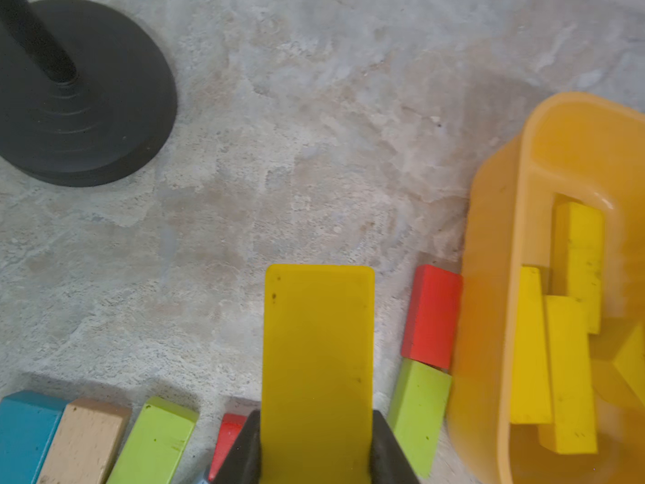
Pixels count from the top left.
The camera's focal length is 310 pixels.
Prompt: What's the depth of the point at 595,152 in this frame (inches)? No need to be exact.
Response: 9 inches

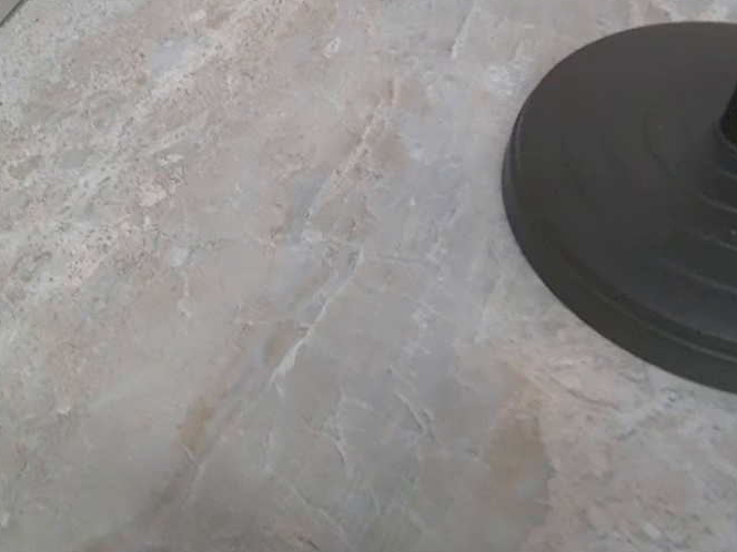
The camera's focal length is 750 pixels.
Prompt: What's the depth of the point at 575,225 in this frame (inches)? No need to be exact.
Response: 8 inches

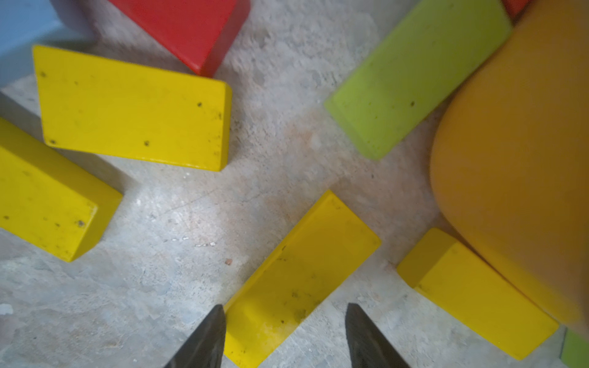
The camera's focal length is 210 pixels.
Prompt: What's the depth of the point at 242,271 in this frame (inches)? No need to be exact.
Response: 4 inches

